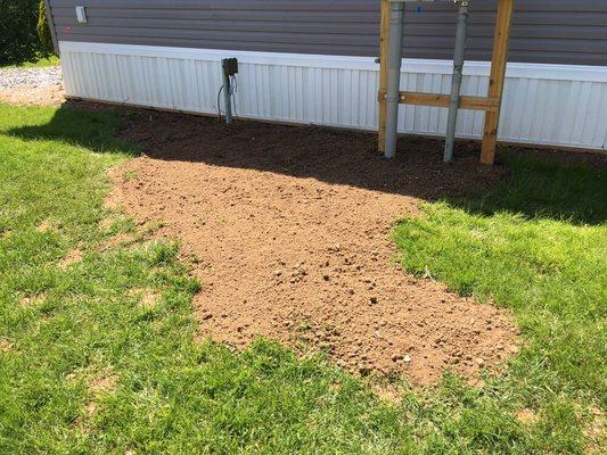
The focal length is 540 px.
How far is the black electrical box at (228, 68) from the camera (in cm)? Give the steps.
Edges: (230, 57), (230, 76)
Real size ≈ 24.7 cm
Size in pixels = 76 - 57 = 19 px
Distance = focal length * real size / size in pixels = 540 * 24.7 / 19 = 702.0 cm
